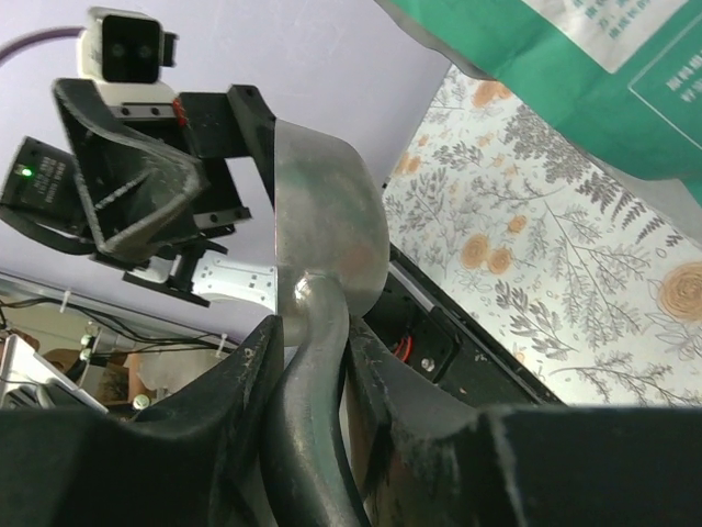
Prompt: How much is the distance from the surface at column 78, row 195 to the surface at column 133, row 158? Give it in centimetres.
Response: About 11.2 cm apart.

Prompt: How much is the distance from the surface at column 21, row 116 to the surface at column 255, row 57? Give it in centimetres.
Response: About 33.8 cm apart.

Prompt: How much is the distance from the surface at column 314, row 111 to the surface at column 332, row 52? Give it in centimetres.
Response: About 9.1 cm apart.

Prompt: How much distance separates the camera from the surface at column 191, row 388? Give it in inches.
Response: 3.5 in or so.

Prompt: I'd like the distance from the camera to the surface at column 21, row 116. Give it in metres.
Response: That's 0.623 m.

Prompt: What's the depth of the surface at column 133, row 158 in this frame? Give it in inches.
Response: About 9.3 in.

